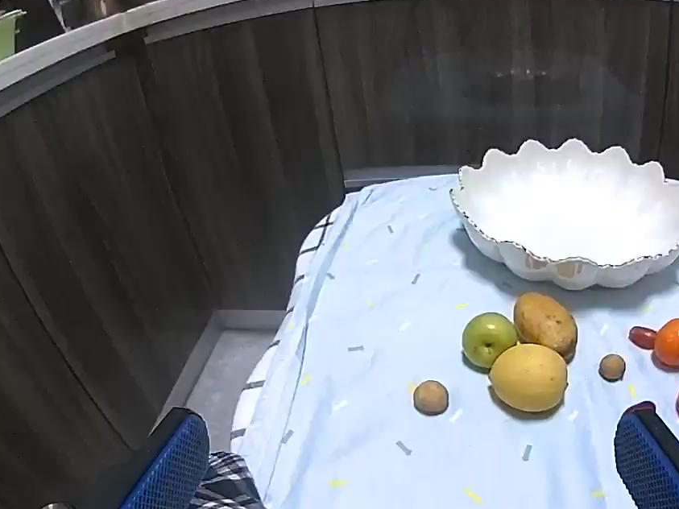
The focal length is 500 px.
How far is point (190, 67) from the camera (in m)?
0.78
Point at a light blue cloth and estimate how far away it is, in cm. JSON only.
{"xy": [417, 490], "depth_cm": 32.9}
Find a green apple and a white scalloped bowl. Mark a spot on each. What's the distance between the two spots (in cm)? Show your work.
Green apple: at (489, 339), depth ≈ 40.4 cm
White scalloped bowl: at (569, 214), depth ≈ 60.5 cm
Difference across the image ≈ 18.7 cm
Depth difference = 60.5 − 40.4 = 20.1 cm
Distance = √(difference across the image² + depth difference²) = √(18.7² + 20.1²) = 27.5 cm
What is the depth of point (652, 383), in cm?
38.2
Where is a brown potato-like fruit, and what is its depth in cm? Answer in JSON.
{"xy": [544, 323], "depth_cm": 42.2}
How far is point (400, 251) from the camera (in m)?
0.57
